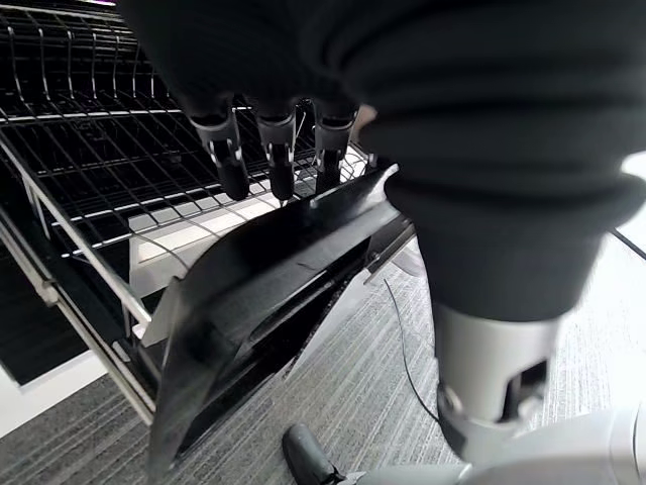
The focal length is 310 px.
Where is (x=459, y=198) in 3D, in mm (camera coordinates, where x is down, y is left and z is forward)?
(-12, -26, 62)

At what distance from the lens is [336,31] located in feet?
0.193

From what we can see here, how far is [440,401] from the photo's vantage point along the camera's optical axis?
0.096 m

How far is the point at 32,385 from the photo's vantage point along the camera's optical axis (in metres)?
0.467

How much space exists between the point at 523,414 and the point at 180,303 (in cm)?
10.3

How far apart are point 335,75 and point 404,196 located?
1.17 inches

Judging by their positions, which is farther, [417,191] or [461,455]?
[461,455]

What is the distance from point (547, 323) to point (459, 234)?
3.4cm

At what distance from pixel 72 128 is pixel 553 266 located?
15.65 inches

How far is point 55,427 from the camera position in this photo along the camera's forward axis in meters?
0.480

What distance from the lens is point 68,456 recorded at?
468 mm

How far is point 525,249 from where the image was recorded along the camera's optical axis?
0.212ft

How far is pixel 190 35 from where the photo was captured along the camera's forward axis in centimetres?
6.9

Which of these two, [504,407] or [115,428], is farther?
[115,428]

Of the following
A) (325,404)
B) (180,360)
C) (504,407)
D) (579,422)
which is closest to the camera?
(504,407)

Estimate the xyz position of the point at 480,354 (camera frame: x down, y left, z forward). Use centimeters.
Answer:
(2.3, -3.8, 7.9)

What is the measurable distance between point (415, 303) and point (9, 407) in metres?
0.968

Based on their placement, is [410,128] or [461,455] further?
[461,455]

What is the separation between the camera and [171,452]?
18.6cm

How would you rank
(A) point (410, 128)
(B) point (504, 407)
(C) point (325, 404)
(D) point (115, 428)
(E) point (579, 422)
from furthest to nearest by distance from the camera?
(C) point (325, 404) > (D) point (115, 428) > (E) point (579, 422) > (B) point (504, 407) > (A) point (410, 128)

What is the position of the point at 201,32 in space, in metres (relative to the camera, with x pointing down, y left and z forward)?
(-0.049, 0.027, 0.068)

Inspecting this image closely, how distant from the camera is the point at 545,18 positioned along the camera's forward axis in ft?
0.144

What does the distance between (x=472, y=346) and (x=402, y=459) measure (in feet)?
2.566
